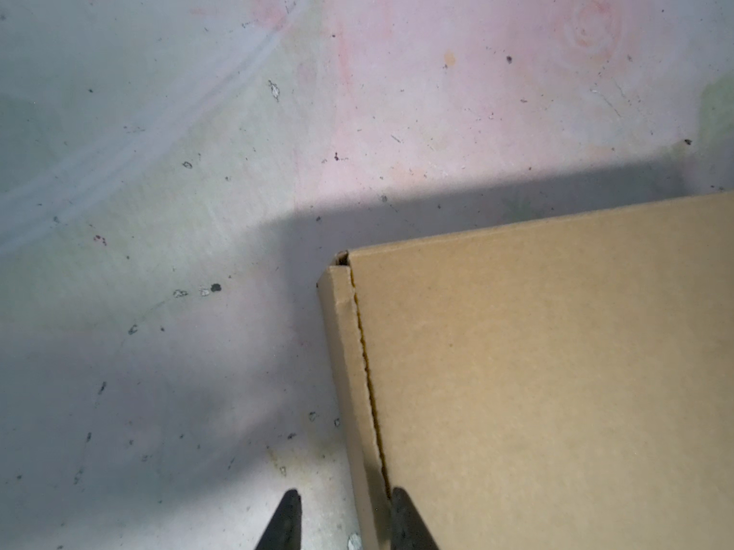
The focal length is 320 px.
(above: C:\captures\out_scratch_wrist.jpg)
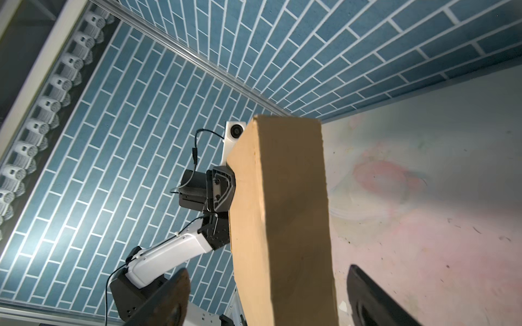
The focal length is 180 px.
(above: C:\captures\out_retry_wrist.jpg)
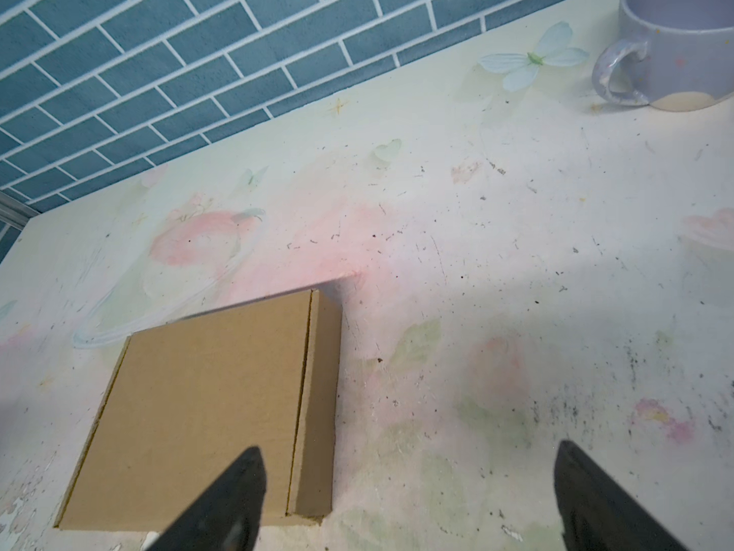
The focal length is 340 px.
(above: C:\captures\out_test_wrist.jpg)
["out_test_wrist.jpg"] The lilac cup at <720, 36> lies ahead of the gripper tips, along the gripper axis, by 19 cm.
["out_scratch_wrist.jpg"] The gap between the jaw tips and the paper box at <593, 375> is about 10 cm.
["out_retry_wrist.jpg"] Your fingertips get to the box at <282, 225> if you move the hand 1 cm right, 1 cm up and 2 cm forward.
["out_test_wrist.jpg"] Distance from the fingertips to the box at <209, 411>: 22 cm.
